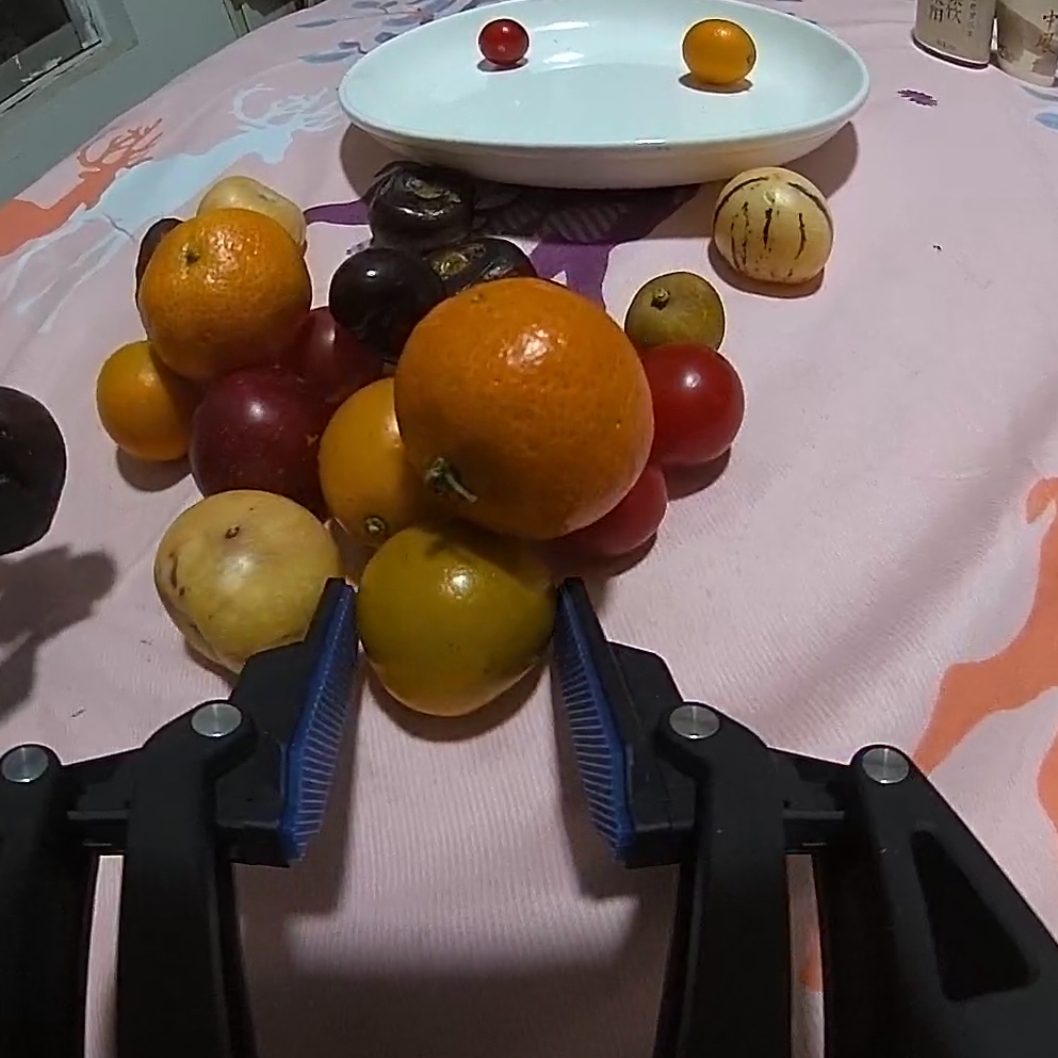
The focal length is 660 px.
Does the big orange measure wider than 0.1m across? Answer yes or no.
No
Next, the distance between the yellow-green citrus at (455, 618) and the big orange at (524, 405).
About 0.038m
Please tell me the depth of the yellow-green citrus as seen from the camera.
About 0.106m
